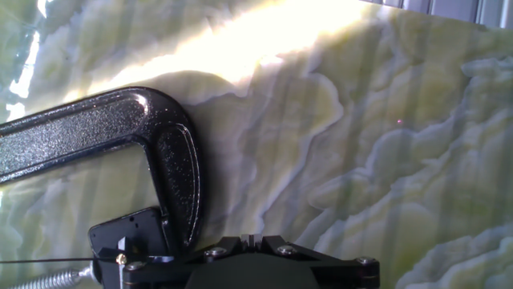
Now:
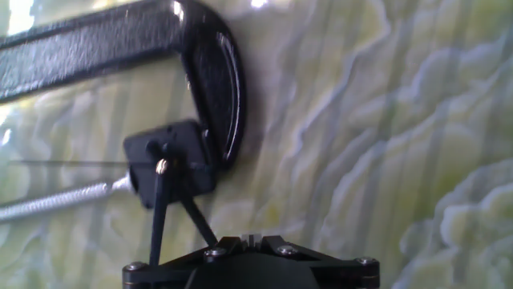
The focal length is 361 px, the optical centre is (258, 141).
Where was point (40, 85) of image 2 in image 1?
[12, 176]
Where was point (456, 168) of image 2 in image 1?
[415, 245]
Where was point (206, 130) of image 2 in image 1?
[166, 218]
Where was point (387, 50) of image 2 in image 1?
[341, 132]
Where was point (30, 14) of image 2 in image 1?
[8, 108]
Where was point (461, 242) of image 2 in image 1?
out of view
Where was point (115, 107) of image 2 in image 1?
[84, 192]
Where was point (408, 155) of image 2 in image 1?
[367, 233]
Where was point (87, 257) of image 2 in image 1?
out of view
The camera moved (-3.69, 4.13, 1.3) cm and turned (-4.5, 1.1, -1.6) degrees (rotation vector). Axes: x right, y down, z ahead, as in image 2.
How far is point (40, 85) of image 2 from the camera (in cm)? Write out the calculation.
In image 1: (12, 176)
Lens distortion: small
Corrected for the turn = (12, 176) rotated by (4.5, -1.1, 1.6) degrees = (2, 141)
Shift in y = 141 - 85 = 56 px
Pixels from centre = 141 - 141 = 0 px
Depth = (focal length * move down - pixels from centre * move ahead) / shift = (361 * 4.13 - 0 * 1.3) / 56 = (1490.93 - 0) / 56 = 1490.93 / 56 = 26.6 cm
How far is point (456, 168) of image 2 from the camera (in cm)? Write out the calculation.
In image 1: (415, 245)
Lens distortion: small
Corrected for the turn = (415, 245) rotated by (4.5, -1.1, 1.6) degrees = (401, 218)
Shift in x = 401 - 456 = -55 px
Pixels from centre = 401 - 258 = 143 px
Depth = (focal length * move right - pixels from centre * move ahead) / shift = (361 * (-3.69) - 143 * 1.3) / (-55) = (-1332.09 - 185.9) / (-55) = -1517.99 / (-55) = 27.6 cm
